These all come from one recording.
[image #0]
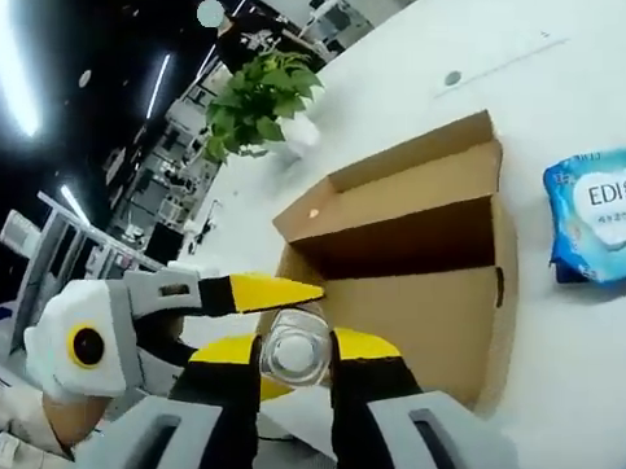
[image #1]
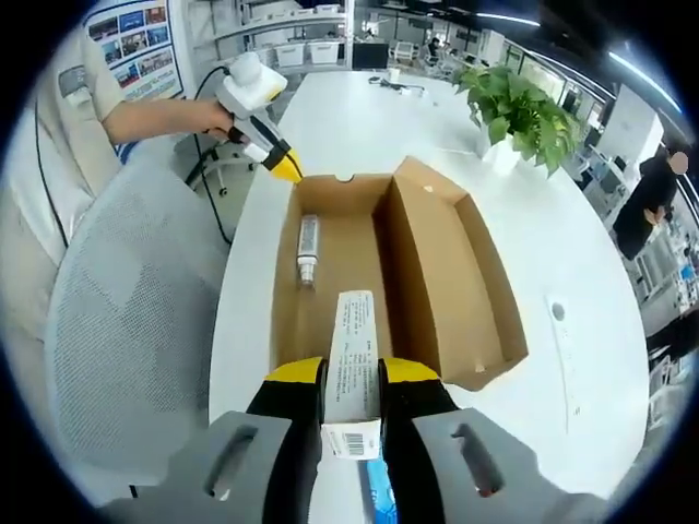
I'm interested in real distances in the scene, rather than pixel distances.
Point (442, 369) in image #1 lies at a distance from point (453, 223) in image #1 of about 26.3 centimeters.
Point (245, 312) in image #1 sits 30.0 centimeters from the camera.
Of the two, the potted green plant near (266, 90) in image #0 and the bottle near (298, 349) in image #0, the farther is the potted green plant.
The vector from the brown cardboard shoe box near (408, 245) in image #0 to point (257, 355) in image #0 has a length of 23.5 centimeters.
